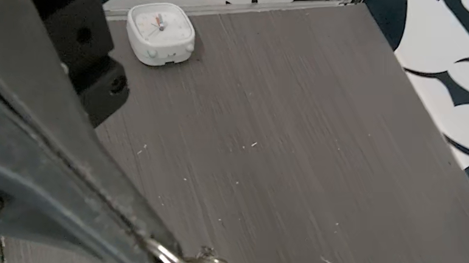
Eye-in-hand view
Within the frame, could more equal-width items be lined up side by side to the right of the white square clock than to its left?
yes
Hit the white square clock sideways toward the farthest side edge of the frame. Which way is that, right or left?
right
